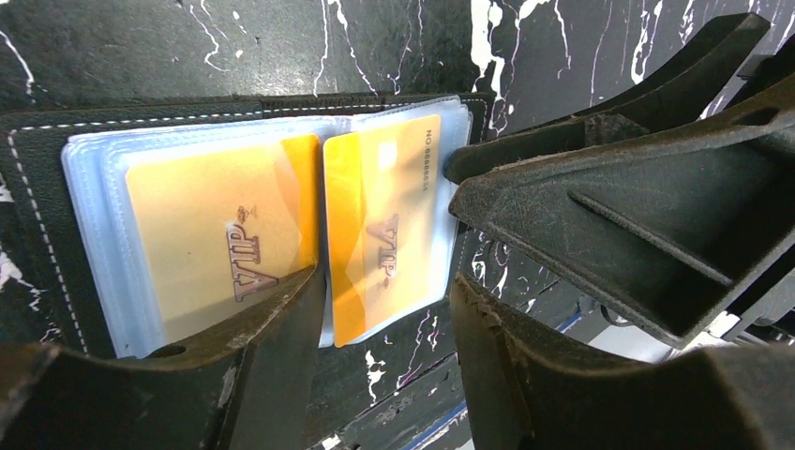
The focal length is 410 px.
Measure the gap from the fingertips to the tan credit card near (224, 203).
6.2 centimeters, roughly.
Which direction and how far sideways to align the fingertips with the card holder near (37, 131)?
7.7 centimeters left, approximately.
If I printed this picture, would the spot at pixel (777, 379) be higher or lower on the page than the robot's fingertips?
In the picture, the spot at pixel (777, 379) appears lower than the robot's fingertips.
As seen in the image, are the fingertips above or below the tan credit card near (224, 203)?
In the image, the fingertips are below the tan credit card near (224, 203).
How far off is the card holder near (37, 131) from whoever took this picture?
Close to 9.0 centimeters.
